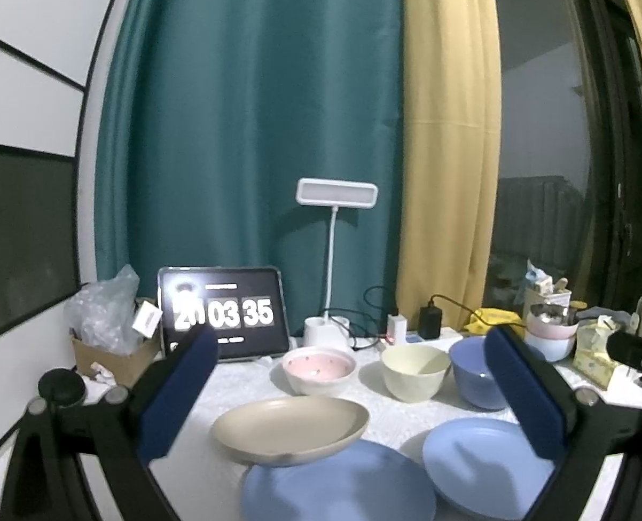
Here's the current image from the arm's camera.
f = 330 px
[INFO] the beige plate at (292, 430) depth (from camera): 16 in
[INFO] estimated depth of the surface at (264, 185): 26 in
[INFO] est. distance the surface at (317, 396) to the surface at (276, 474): 6 in
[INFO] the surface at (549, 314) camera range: 23 in
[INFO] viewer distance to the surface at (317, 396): 18 in
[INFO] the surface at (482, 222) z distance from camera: 26 in
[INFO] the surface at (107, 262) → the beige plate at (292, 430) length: 19 in
